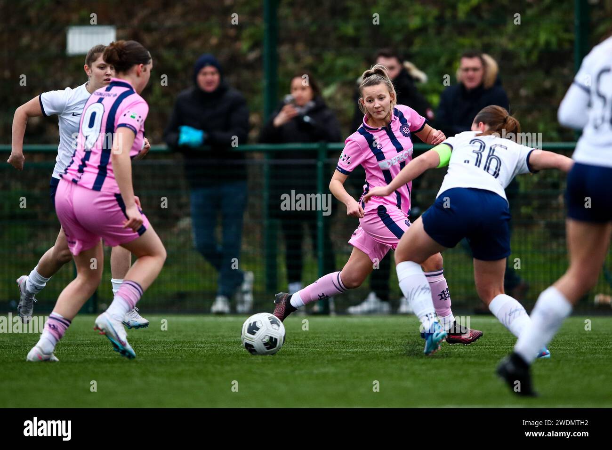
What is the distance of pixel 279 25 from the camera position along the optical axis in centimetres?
2537

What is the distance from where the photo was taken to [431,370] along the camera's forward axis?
9602 mm

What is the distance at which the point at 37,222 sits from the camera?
65.7 feet

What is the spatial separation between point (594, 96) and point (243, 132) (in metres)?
11.6

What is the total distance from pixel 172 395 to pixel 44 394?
1.91 ft

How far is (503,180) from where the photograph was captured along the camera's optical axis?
10.3 meters

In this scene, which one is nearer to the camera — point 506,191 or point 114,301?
point 114,301

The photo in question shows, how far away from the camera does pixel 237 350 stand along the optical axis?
12.0 m

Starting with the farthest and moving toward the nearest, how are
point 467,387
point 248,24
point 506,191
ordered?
point 248,24, point 506,191, point 467,387

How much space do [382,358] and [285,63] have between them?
17976mm

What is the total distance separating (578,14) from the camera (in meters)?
19.8

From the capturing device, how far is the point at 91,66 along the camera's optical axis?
12656mm

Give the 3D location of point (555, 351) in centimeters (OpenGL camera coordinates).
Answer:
(159, -81, -1144)

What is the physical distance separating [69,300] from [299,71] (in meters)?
17.8

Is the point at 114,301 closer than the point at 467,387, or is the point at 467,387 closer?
the point at 467,387

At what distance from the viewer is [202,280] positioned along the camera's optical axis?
771 inches

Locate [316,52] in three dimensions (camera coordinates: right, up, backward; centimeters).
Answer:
(14, 246, -2564)

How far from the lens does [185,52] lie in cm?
2703

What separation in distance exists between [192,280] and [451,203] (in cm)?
981

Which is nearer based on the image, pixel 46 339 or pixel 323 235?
pixel 46 339

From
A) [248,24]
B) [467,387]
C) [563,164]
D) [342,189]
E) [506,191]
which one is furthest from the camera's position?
[248,24]

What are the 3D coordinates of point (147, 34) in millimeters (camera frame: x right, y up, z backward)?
(-2607, 3125, -29469)

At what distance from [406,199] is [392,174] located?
368 millimetres
